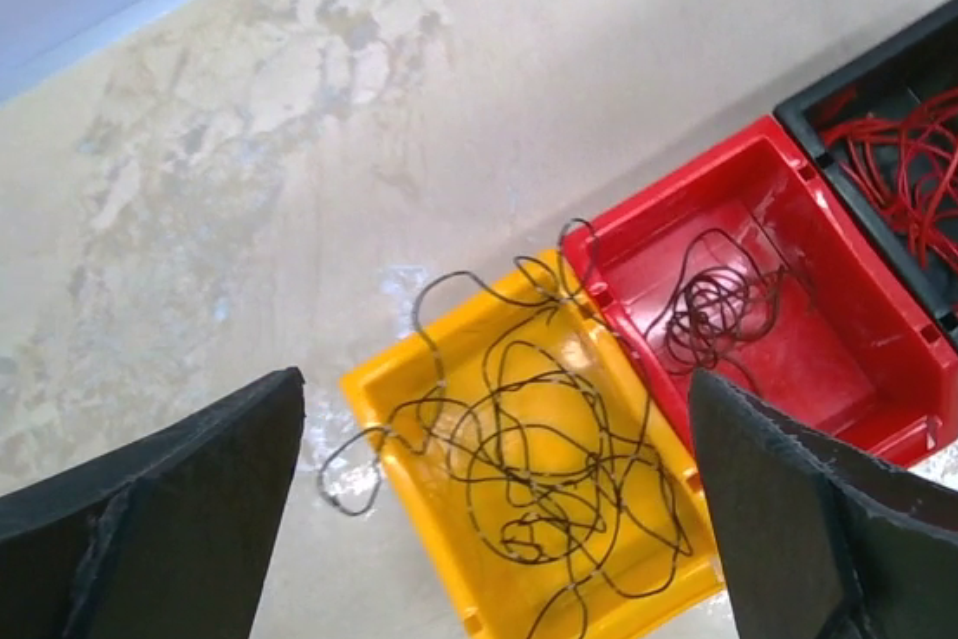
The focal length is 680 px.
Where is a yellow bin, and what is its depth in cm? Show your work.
Position in the image: (525, 619)
Opposite edges: (440, 319), (635, 638)
Span in the image = √((635 - 440)² + (638 - 319)²) = 374 px
Real span ≈ 17.5 cm
Distance from the camera = focal length × real span / span in the image = 680 × 17.5 / 374 = 31.8 cm
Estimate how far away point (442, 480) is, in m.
0.343
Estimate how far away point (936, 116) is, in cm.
37.2
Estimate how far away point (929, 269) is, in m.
0.362
